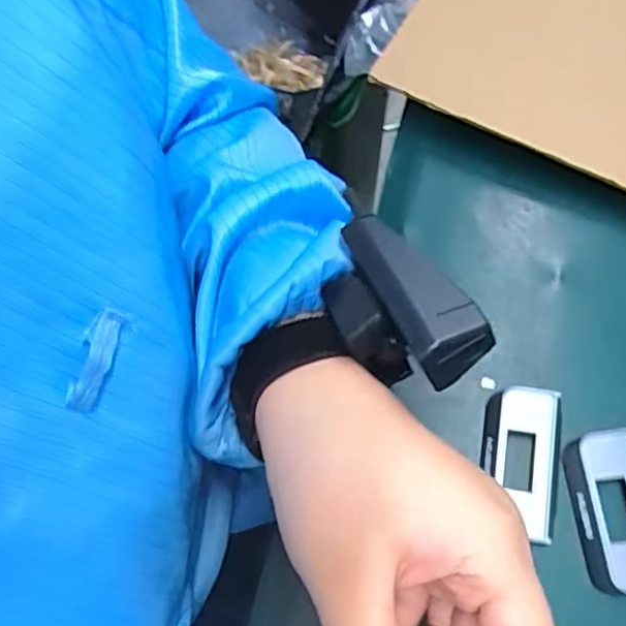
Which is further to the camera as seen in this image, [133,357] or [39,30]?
[133,357]

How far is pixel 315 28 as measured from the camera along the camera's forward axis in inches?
35.67

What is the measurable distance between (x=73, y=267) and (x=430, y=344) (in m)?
0.118

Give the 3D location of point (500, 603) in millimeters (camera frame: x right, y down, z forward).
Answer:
(58, 90, 191)

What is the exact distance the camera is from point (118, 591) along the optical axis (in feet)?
0.731

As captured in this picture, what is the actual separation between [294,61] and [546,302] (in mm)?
533

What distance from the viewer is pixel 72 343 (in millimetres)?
210

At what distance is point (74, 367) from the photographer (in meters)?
0.211

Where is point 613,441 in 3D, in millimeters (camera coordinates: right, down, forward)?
(146, 63, 306)

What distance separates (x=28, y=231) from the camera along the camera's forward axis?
20.0 cm

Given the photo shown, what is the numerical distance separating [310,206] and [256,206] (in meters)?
0.033

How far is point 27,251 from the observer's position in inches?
7.89

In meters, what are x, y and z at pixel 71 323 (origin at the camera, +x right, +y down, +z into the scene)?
(-0.075, 0.004, 0.209)

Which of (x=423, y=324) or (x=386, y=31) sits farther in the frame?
(x=386, y=31)

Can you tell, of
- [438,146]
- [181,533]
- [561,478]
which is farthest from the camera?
[438,146]

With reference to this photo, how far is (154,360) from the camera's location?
0.744 feet

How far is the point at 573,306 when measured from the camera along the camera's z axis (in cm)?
34.4

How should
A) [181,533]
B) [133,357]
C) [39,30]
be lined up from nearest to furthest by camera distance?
1. [39,30]
2. [133,357]
3. [181,533]

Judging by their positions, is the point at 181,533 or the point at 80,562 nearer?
the point at 80,562

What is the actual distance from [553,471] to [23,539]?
0.775 feet

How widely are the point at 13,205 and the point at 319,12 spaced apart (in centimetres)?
77.3

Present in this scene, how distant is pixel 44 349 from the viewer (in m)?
0.206

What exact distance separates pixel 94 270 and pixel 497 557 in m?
0.154
